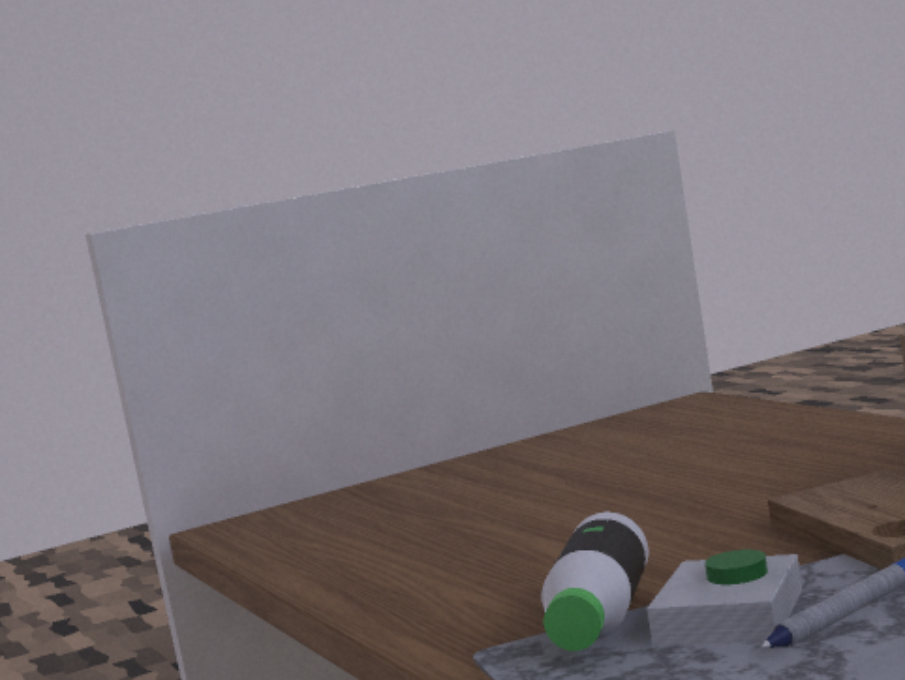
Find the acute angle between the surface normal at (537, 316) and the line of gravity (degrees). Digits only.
90
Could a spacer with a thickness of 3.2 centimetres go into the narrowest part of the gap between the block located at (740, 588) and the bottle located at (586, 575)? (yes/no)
no
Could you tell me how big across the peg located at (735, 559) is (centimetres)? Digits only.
3.3
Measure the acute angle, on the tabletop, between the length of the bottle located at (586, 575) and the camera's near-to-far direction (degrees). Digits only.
16
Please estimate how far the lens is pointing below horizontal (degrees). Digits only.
7
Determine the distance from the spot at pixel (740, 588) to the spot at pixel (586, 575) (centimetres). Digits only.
8.1
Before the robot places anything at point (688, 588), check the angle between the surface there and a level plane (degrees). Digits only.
0
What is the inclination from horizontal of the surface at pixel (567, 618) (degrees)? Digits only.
90
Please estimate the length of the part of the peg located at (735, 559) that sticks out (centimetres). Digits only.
0.9
